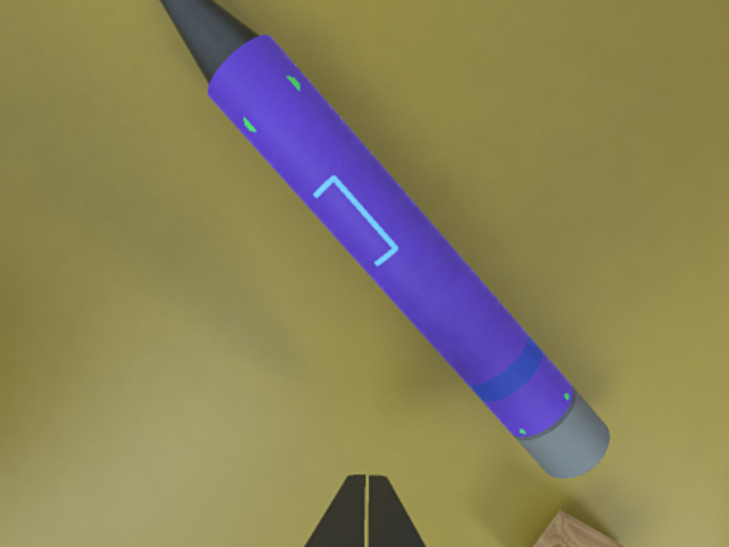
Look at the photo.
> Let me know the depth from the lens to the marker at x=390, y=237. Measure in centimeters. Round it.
about 9 centimeters
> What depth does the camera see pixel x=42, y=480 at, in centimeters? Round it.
about 12 centimeters
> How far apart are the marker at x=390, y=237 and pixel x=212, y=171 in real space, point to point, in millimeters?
about 43 millimeters
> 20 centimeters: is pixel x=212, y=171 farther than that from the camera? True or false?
false
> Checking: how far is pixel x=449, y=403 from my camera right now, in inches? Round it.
about 4 inches
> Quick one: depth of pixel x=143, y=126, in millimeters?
about 104 millimeters
